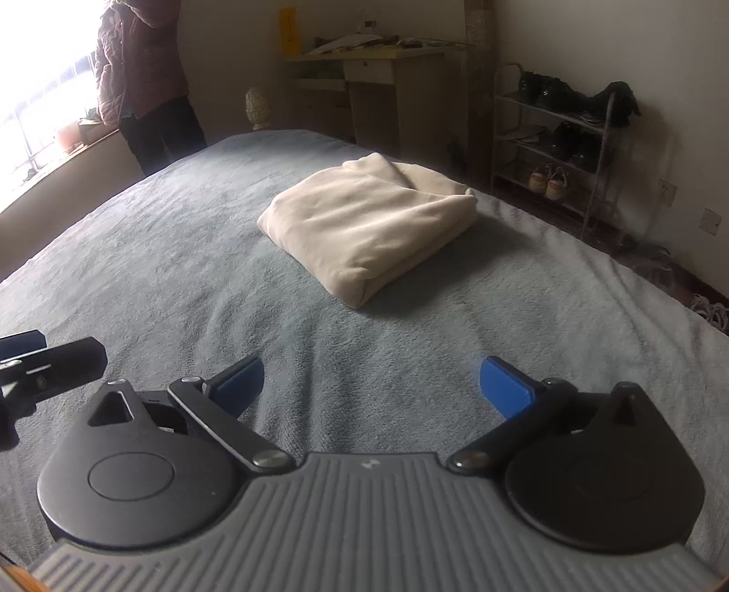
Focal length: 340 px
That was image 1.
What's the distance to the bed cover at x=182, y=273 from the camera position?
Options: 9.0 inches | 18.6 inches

18.6 inches

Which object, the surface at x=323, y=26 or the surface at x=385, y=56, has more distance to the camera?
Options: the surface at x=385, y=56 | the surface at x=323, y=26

the surface at x=323, y=26

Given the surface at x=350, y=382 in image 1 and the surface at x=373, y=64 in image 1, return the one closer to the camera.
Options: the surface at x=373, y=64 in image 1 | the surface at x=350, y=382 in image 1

the surface at x=350, y=382 in image 1

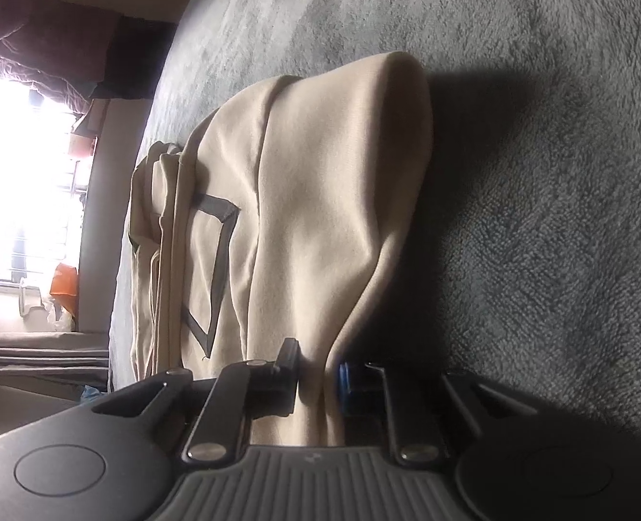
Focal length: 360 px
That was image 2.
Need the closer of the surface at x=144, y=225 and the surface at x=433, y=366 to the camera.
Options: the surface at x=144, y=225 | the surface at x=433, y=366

the surface at x=433, y=366

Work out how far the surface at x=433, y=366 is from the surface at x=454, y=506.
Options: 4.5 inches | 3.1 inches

3.1 inches

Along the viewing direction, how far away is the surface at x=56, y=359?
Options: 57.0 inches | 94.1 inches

57.0 inches

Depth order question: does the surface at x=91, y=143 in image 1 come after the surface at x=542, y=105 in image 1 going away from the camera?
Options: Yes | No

Yes

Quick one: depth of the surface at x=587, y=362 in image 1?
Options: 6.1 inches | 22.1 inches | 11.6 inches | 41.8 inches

11.6 inches

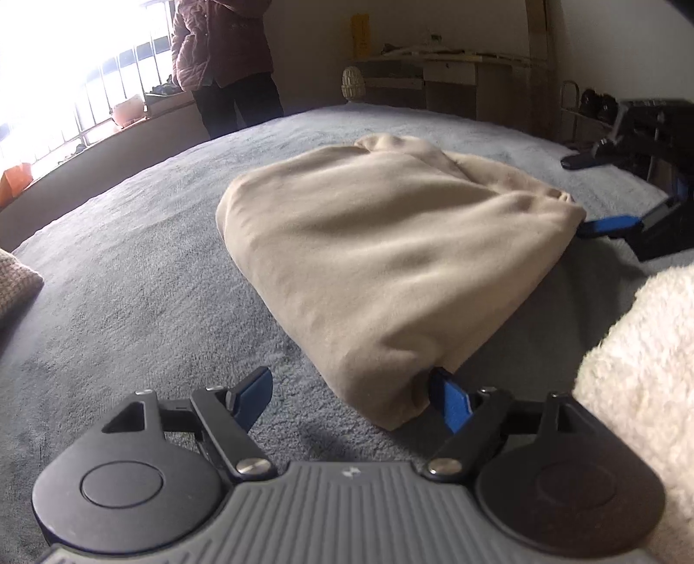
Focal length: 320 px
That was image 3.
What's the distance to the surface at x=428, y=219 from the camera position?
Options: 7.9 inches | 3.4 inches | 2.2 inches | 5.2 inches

7.9 inches

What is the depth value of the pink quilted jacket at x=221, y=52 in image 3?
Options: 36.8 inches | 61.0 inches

36.8 inches

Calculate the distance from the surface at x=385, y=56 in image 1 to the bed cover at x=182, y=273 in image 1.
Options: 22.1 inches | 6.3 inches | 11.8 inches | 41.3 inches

41.3 inches

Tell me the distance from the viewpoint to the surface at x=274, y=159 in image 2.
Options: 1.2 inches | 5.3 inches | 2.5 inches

5.3 inches

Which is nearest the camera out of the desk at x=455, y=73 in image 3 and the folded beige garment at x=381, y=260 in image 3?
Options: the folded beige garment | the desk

the folded beige garment

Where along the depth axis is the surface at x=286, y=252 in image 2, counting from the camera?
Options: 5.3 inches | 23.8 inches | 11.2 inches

5.3 inches

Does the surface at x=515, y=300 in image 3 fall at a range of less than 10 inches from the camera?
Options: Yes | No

Yes

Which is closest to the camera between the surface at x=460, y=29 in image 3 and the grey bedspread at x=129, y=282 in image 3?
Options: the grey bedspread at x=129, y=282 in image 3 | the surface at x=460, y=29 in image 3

the grey bedspread at x=129, y=282 in image 3

